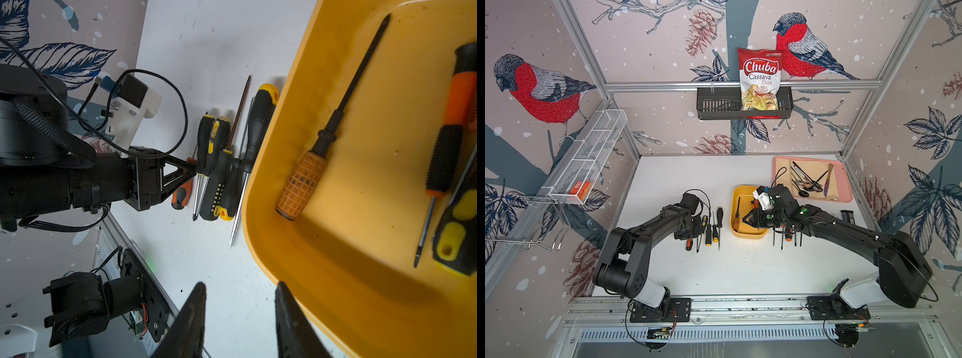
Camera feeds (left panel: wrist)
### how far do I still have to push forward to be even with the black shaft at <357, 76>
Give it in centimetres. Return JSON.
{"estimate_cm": 13.7}

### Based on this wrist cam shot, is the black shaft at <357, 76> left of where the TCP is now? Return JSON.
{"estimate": false}

